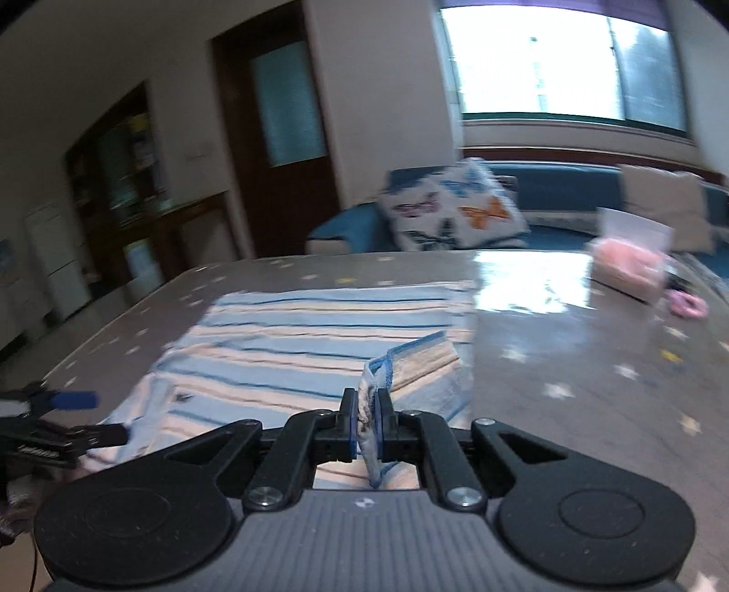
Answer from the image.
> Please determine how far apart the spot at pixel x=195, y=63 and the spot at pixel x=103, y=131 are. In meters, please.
1.91
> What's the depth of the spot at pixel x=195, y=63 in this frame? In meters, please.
1.85
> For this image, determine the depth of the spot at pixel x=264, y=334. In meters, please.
0.45
